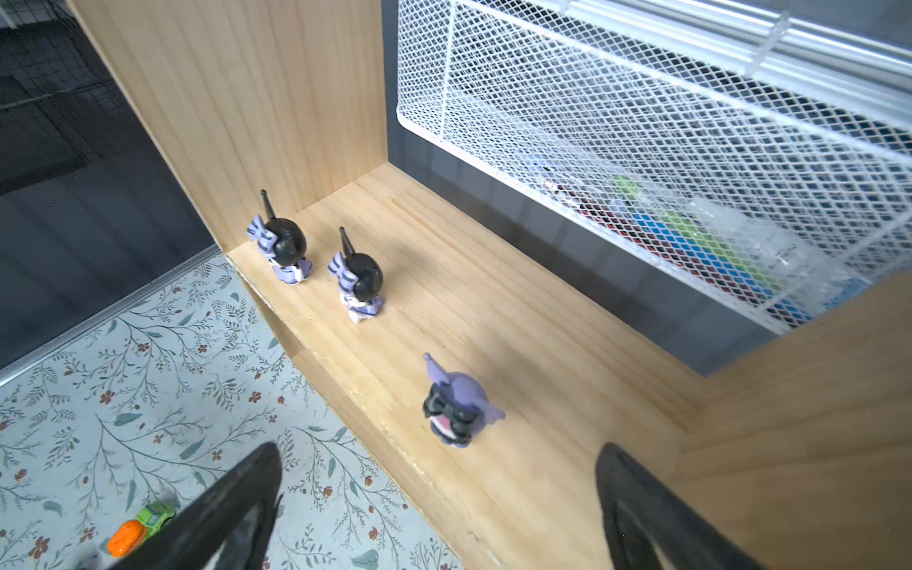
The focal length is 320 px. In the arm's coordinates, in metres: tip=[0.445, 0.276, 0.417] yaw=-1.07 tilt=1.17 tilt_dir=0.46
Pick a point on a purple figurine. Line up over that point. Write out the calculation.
Purple figurine: at (359, 274)
Going straight down, the gripper lands at: (404, 541)
Gap right in the image: about -0.047 m
Gap up in the image: about 0.128 m
Image right, in the arm's axes = (cos(yaw), sin(yaw)) = (cos(-1.07), sin(-1.07)) = (0.480, -0.877)
Image up, in the arm's axes = (-sin(yaw), cos(yaw)) = (0.877, 0.480)
Move = gap right * image right + gap up * image up = -0.047 * (0.480, -0.877) + 0.128 * (0.877, 0.480) = (0.090, 0.103) m
Goal = tip + move = (0.445, 0.276) + (0.090, 0.103) = (0.535, 0.379) m
Length of the move = sqrt(0.090^2 + 0.103^2) = 0.137 m
Already lined up (within 0.02 m)? 0.137 >= 0.02, so no
